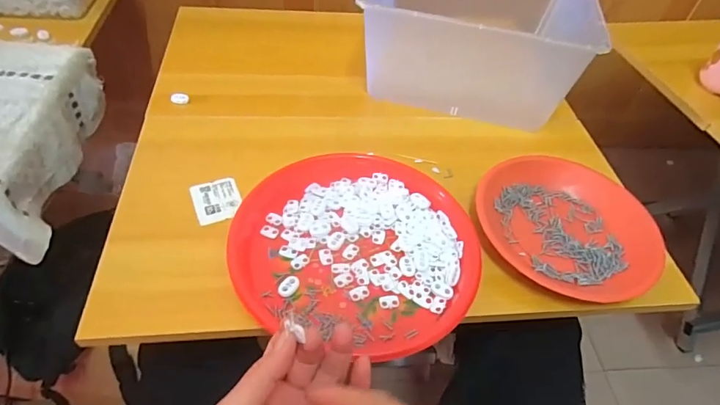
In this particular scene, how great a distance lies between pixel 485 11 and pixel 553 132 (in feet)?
1.025

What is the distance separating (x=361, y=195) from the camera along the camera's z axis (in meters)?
0.499

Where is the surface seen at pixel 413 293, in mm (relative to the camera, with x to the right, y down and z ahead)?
(52, 88, 432)

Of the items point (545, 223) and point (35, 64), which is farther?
point (35, 64)

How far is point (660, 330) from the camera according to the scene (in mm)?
972

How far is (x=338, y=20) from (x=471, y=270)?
41.1cm

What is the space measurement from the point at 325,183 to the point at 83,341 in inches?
10.85

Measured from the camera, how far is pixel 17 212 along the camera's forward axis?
19.10 inches

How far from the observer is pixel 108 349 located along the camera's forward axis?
643mm

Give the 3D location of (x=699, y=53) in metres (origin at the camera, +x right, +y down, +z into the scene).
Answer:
(0.535, -0.234, 0.709)

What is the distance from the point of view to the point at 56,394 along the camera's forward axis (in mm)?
617

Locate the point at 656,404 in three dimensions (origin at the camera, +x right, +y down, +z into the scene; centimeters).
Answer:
(59.4, 40.4, 90.3)

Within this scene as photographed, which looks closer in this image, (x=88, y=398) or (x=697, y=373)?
(x=88, y=398)

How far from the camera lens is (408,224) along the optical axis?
1.575ft

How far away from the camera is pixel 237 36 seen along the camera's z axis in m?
0.618

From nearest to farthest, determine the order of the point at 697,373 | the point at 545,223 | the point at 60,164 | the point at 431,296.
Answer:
the point at 431,296 < the point at 545,223 < the point at 60,164 < the point at 697,373

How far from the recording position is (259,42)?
0.635 m

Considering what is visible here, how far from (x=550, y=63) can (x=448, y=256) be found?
26.3 cm

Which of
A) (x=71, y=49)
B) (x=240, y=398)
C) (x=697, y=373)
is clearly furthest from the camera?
(x=697, y=373)

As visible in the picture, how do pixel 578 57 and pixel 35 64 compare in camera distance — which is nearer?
pixel 578 57

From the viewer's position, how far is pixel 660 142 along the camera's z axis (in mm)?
1207

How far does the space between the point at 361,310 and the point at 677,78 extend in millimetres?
706

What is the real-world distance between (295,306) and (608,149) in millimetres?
1290
